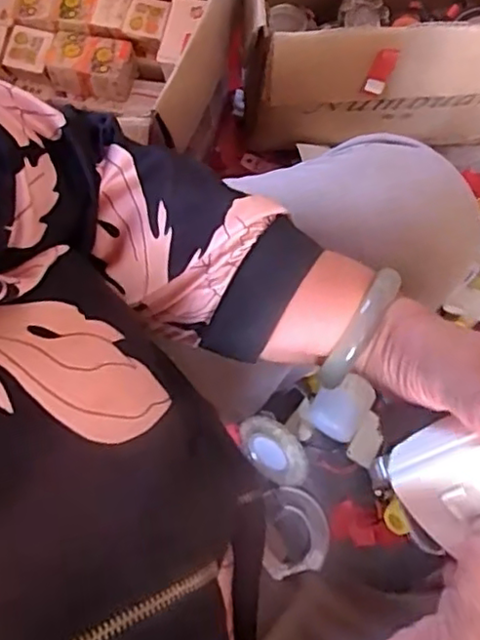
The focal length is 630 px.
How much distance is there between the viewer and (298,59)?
1.893 feet

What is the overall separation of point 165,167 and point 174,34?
0.409 meters

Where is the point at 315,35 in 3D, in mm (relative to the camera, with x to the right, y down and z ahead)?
(73, -269, 554)

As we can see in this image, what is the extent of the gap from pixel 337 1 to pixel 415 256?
576 mm

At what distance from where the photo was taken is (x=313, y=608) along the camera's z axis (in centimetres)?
44.6

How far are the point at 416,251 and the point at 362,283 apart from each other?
0.207ft

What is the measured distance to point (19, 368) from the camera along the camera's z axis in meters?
0.241

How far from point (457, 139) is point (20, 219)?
2.406 ft

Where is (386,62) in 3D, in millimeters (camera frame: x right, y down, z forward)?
(146, -253, 582)

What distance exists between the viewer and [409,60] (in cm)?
58.8

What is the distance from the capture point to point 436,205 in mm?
387

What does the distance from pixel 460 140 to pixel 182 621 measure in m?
0.776

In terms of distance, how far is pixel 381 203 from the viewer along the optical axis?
1.280 ft

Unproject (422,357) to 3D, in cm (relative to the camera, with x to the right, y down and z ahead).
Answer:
(8.6, 1.4, 30.9)

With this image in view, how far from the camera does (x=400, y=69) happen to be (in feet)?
1.970

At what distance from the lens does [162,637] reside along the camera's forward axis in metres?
0.242

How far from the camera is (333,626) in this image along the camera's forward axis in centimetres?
43.8
